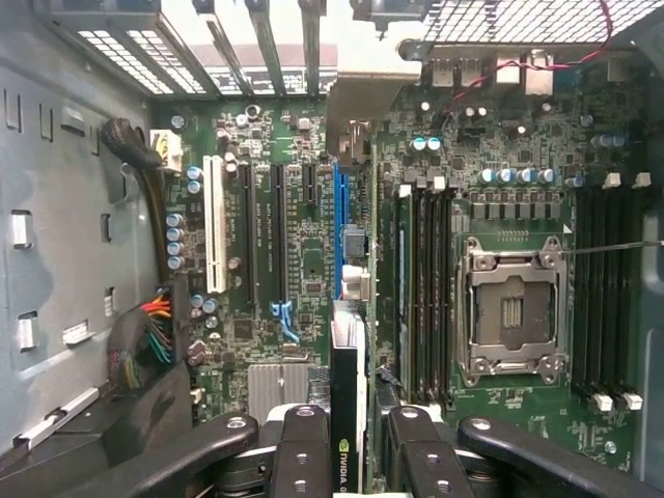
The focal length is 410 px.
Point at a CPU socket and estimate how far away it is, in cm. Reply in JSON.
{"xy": [510, 291], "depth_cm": 27.4}
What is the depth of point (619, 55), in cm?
24.2
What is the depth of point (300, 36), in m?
0.18
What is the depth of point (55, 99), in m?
0.17
